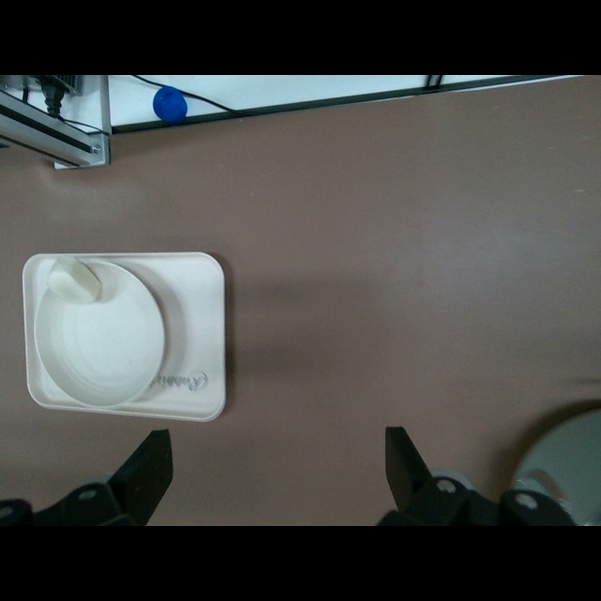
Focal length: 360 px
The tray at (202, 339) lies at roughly 0.479 m from the camera.
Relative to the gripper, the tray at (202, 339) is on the left.
